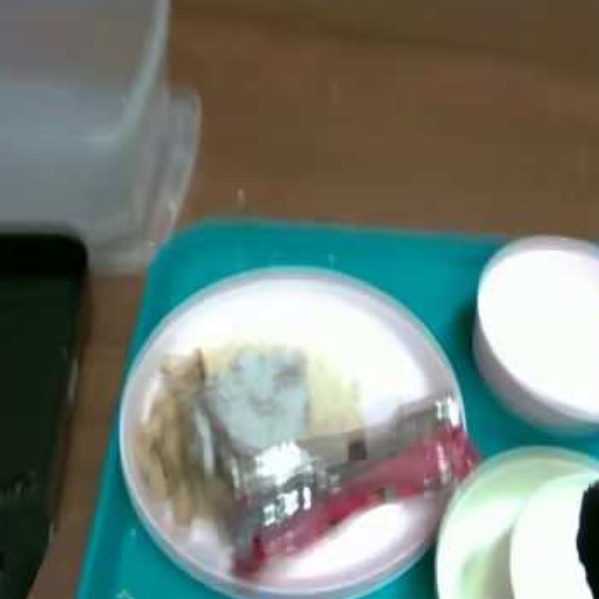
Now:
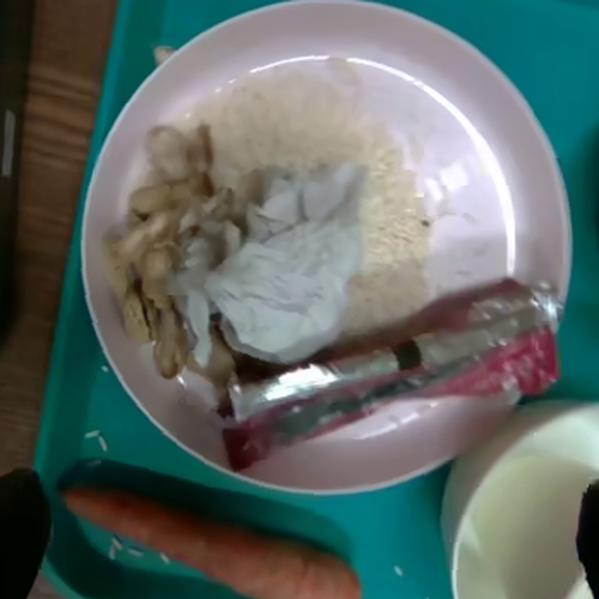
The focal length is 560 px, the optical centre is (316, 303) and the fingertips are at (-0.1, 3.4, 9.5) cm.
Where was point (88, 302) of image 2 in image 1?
[125, 474]
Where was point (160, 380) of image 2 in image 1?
[179, 528]
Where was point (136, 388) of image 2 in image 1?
[160, 527]
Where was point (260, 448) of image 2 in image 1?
[262, 542]
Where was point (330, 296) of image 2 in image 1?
[289, 408]
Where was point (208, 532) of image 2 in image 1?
out of view
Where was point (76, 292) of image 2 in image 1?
[115, 469]
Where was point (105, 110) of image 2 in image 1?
[134, 347]
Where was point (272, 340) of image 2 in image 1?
[253, 436]
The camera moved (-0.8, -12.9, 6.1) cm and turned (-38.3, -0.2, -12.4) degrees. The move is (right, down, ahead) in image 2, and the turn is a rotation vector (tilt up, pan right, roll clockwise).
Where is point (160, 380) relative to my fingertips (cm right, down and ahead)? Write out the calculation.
Match in image 1: (179, 528)
Lens distortion: small
With the camera's turn undone = (179, 528) rotated by (38.3, 0.2, 12.4) degrees = (180, 106)
Shift in y = 106 − 380 = -274 px
Pixels from centre = 106 − 303 = -197 px
Depth = (focal length × move down − pixels from centre × move ahead) / shift = (560 × (-12.9) − (-197) × 6.1) / (-274) = (-7224 − (-1201.7)) / (-274) = -6022.3 / (-274) = 22.0 cm
Right of the camera = (x − centre x) × depth / focal length = (160 − 316) × 22.0 / 560 = -6.1 cm
Down from the camera = (y − centre y) × depth / focal length = (380 − 303) × 22.0 / 560 = 3.0 cm
From the fingertips = (right, down, depth) − fingertips = (-6.1, 3.0, 22.0) − (-0.1, 3.4, 9.5) = (-6.0, -0.4, 12.5) cm
Between the fingers? no
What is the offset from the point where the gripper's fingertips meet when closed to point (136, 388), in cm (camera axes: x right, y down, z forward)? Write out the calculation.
Match in image 1: (160, 527)
Lens distortion: small
With the camera's turn undone = (160, 527) rotated by (38.3, 0.2, 12.4) degrees = (162, 101)
Shift in y = 101 − 388 = -287 px
Pixels from centre = 101 − 303 = -202 px
Depth = (focal length × move down − pixels from centre × move ahead) / shift = (560 × (-12.9) − (-202) × 6.1) / (-287) = (-7224 − (-1232.2)) / (-287) = -5991.8 / (-287) = 20.9 cm
Right of the camera = (x − centre x) × depth / focal length = (136 − 316) × 20.9 / 560 = -6.7 cm
Down from the camera = (y − centre y) × depth / focal length = (388 − 303) × 20.9 / 560 = 3.2 cm
From the fingertips = (right, down, depth) − fingertips = (-6.7, 3.2, 20.9) − (-0.1, 3.4, 9.5) = (-6.6, -0.2, 11.4) cm
Between the fingers? no
